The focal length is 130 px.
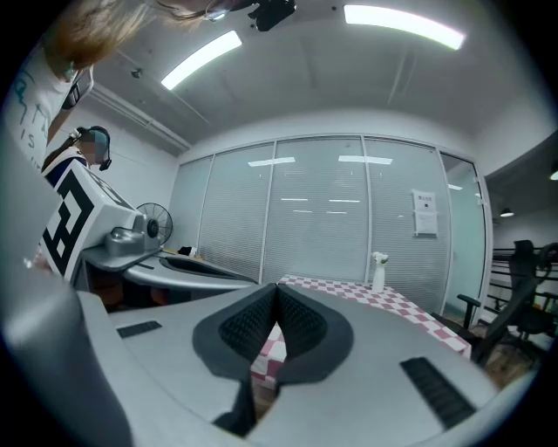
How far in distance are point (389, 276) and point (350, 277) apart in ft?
1.29

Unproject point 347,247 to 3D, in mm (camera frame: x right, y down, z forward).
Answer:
(639, 248, 1166)

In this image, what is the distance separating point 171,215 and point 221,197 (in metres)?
1.29

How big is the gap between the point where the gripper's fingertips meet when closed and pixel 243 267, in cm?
150.7

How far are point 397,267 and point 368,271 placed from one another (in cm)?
31.0

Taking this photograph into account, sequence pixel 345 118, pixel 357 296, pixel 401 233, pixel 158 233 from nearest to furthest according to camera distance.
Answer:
pixel 357 296
pixel 401 233
pixel 345 118
pixel 158 233

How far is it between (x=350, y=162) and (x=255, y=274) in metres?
1.62

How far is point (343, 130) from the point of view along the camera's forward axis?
130.4 centimetres

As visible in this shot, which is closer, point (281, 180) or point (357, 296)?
point (357, 296)

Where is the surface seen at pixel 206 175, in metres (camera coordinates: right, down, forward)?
(-1.185, -0.728, 1.872)

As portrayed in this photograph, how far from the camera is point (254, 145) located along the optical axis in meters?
1.66

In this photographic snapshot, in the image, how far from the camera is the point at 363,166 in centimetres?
120.2

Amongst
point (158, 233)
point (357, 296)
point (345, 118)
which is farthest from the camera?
point (158, 233)

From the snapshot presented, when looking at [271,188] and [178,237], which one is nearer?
[271,188]

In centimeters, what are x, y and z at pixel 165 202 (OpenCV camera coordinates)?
(-222.4, -35.9, 204.4)

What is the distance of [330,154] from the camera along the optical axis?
4.356 feet

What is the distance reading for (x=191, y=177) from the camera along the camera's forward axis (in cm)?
200.2

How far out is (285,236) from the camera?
1.37 metres

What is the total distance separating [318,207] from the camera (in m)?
1.30

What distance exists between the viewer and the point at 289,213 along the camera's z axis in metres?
1.39

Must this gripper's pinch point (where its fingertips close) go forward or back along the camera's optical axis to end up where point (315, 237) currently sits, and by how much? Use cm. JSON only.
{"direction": "forward", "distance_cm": 116.7}

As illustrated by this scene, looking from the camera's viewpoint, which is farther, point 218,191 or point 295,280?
point 218,191

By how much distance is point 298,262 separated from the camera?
4.231ft

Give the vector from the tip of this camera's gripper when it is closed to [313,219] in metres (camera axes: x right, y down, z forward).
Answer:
(0.338, -0.074, 1.196)

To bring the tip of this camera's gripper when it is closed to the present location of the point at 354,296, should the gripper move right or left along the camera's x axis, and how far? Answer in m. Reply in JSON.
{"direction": "right", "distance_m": 0.523}

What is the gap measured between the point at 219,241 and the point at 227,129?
1845 mm

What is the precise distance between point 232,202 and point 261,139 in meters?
0.97
